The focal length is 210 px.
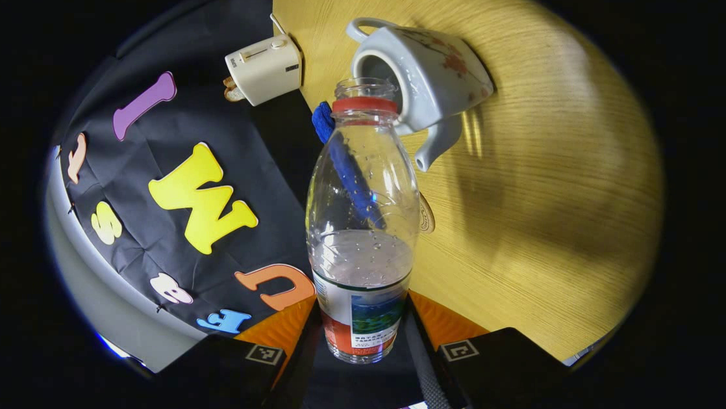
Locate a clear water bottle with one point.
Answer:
(362,231)

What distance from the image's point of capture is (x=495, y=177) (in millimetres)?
142

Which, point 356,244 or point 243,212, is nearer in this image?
point 356,244

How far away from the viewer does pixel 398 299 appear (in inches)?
4.14

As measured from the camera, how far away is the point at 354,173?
8.5cm

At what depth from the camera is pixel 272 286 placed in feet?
2.294

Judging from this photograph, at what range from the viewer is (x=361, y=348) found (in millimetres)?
108

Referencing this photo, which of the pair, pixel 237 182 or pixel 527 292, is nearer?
pixel 527 292

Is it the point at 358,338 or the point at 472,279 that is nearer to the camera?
the point at 358,338

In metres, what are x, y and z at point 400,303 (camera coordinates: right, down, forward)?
(0.022, 0.067, 0.109)

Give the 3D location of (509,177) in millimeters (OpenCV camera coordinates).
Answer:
(111, -24, 128)

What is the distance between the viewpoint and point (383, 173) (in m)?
0.088

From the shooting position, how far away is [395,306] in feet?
0.344

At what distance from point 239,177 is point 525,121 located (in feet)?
2.099

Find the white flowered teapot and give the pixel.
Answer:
[426,79]

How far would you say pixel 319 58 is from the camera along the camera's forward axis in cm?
29.8

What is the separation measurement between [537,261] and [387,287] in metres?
0.148

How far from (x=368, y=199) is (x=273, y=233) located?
618mm
